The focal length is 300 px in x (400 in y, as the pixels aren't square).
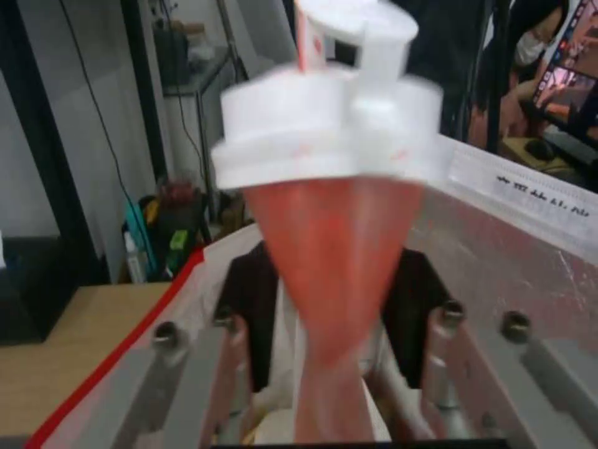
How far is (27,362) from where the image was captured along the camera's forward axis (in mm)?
505

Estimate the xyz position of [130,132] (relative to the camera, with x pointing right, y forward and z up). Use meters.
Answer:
(-0.597, 1.057, 0.245)

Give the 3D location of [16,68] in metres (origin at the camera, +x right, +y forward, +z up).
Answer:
(-0.532, 0.561, 0.220)

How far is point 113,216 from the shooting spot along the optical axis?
0.97m

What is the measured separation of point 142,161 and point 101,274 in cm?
45.3

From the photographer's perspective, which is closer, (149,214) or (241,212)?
(149,214)

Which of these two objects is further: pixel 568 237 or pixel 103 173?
pixel 103 173

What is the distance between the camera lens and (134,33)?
100.9cm

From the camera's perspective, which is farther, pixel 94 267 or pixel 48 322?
pixel 94 267

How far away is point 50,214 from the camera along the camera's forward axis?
735mm

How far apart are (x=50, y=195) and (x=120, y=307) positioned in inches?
10.61

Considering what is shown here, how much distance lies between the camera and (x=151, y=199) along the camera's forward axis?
1181 mm

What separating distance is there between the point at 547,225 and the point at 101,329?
0.66 metres

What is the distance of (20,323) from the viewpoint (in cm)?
51.4

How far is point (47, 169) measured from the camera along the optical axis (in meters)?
0.64

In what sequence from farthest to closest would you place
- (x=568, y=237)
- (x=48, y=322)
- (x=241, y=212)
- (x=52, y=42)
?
(x=241, y=212) > (x=52, y=42) > (x=48, y=322) > (x=568, y=237)

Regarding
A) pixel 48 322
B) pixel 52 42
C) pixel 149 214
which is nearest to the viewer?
pixel 48 322

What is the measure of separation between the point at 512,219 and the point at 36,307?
0.69 metres

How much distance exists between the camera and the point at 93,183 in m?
0.88

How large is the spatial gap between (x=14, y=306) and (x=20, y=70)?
0.33m

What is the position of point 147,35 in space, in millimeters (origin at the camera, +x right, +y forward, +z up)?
(-565, 1112, 530)

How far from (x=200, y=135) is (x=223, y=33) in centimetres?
103.1

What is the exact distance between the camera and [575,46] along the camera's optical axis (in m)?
1.11
